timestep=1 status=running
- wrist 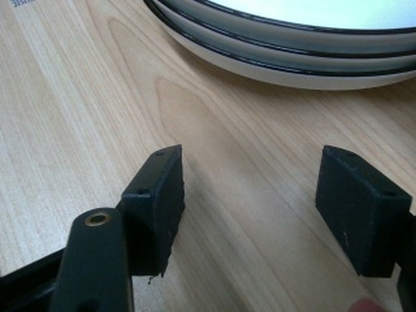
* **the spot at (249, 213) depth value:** 0.104m.
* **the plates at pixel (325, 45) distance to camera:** 0.088m.
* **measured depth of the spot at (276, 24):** 0.087m.
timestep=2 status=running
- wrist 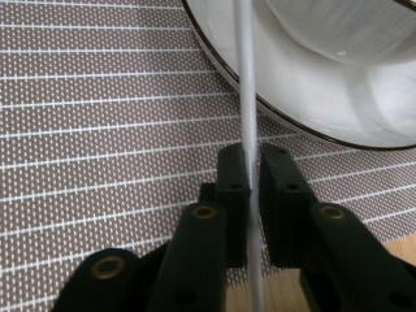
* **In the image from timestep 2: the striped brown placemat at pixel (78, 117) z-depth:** 0.124m.
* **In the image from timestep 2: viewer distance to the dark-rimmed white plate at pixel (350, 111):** 0.147m.
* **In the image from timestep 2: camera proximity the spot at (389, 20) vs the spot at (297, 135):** The spot at (389, 20).
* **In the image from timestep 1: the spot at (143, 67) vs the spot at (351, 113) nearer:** The spot at (351, 113).
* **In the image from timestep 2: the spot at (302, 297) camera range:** 0.125m.
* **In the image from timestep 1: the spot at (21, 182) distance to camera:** 0.116m.
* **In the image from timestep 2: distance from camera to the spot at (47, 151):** 0.118m.
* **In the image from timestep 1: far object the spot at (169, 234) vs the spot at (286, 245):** The spot at (286, 245).
